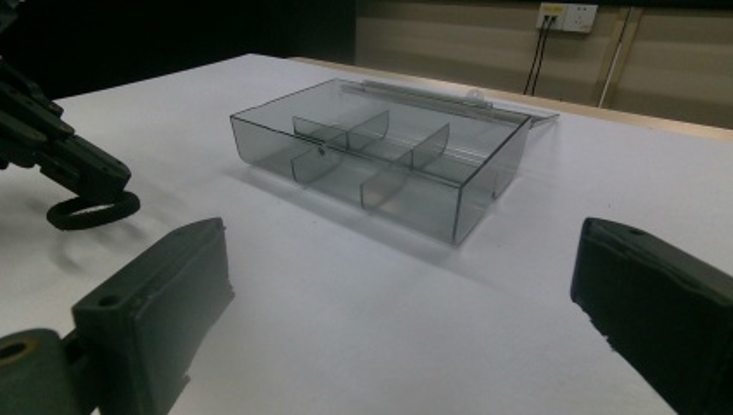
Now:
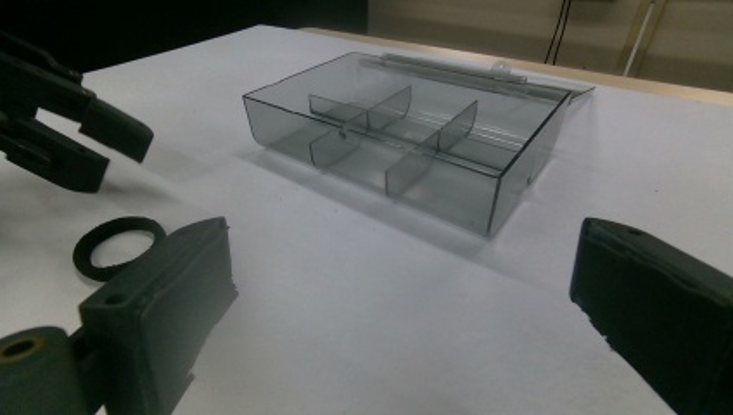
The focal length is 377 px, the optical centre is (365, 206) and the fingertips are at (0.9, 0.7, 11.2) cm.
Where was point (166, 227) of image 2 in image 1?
[154, 238]
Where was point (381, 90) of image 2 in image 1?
[361, 114]
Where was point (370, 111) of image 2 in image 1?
[350, 132]
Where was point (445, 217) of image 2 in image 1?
[416, 227]
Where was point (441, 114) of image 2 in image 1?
[417, 136]
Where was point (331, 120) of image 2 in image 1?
[313, 140]
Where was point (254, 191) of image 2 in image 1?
[239, 204]
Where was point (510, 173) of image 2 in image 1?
[470, 185]
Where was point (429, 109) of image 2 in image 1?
[406, 132]
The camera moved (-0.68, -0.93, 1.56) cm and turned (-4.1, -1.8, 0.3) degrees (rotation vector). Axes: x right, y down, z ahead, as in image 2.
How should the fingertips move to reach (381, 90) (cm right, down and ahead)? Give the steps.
Same point in image 1: (361, 114)
Lens distortion: small
Without the rotation = (361, 114) rotated by (4.1, 1.8, -0.3) degrees = (372, 85)
Shift in x = 372 - 381 = -9 px, too small to triangulate
Depth ≈ 32.9 cm
Right of the camera = (x - centre x) × depth / focal length = (381 - 365) × 32.9 / 377 = 1.4 cm
Down from the camera = (y - centre y) × depth / focal length = (90 - 206) × 32.9 / 377 = -10.1 cm
Offset = (right, down, depth) - fingertips = (1.4, -10.1, 32.9) - (0.9, 0.7, 11.2) = (0.5, -10.8, 21.7) cm
Between the fingers? no
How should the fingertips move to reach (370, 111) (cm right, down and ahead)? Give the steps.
Same point in image 1: (350, 132)
Lens distortion: small
Without the rotation = (350, 132) rotated by (4.1, 1.8, -0.3) degrees = (361, 104)
Shift in x = 361 - 370 = -9 px, too small to triangulate
Depth ≈ 27.2 cm
Right of the camera = (x - centre x) × depth / focal length = (370 - 365) × 27.2 / 377 = 0.4 cm
Down from the camera = (y - centre y) × depth / focal length = (111 - 206) × 27.2 / 377 = -6.9 cm
Offset = (right, down, depth) - fingertips = (0.4, -6.9, 27.2) - (0.9, 0.7, 11.2) = (-0.5, -7.6, 16.0) cm
Between the fingers? no
